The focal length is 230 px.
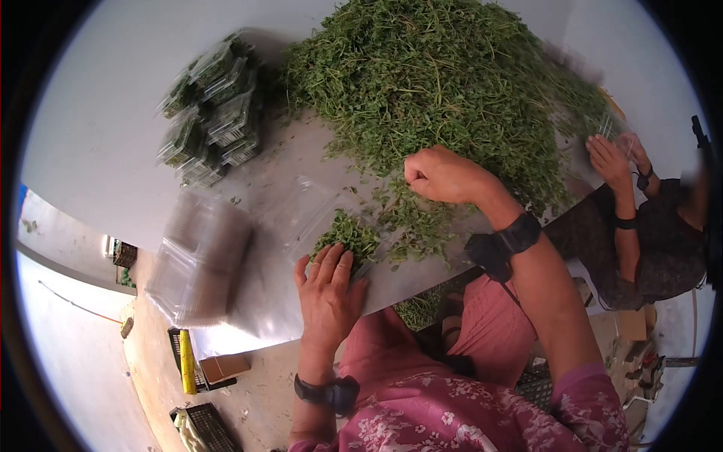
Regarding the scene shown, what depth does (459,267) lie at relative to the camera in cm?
34.9

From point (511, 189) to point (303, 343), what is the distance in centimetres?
42.7

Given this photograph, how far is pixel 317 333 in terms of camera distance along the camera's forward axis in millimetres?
289

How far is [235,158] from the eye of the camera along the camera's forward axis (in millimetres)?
470

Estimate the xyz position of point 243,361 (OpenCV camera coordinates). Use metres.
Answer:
(-0.794, 0.812, 1.133)

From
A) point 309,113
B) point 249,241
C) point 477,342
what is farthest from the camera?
point 309,113

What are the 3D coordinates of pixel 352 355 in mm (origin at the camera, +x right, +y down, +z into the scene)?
(-41, 282, 480)

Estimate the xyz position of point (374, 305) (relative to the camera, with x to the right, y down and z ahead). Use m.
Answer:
(0.008, 0.115, 0.355)

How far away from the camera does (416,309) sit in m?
1.060

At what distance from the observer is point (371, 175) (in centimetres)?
42.4

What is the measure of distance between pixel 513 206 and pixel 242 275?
0.461 metres

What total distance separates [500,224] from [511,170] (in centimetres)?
15.2

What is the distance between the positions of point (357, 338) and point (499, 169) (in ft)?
1.501

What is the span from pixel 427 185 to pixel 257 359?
1423 mm

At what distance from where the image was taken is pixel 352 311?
0.307m

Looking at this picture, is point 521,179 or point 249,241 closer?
point 521,179

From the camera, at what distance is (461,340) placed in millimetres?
365

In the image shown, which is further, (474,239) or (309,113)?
(309,113)

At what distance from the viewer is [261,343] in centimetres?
36.1

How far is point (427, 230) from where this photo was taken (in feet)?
1.201

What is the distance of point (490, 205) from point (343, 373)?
0.464 metres

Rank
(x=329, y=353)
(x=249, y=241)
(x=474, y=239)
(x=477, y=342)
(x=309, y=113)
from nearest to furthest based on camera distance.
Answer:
(x=474, y=239), (x=329, y=353), (x=477, y=342), (x=249, y=241), (x=309, y=113)

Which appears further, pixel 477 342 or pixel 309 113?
pixel 309 113
